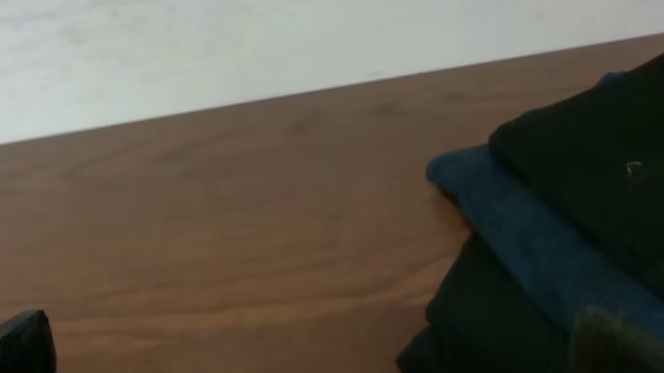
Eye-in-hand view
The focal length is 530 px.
the spot at 433,78 camera depth ... 59.9 centimetres
the spot at 443,294 z-depth ... 31.7 centimetres
farther of the spot at 456,100 and the spot at 285,217 ... The spot at 456,100
depth reading for the spot at 569,265 ... 29.2 centimetres
the spot at 466,188 range from camera ... 37.7 centimetres
the spot at 433,168 camera depth ... 41.4 centimetres
dist the spot at 466,188 to the spot at 456,100 ... 19.4 centimetres
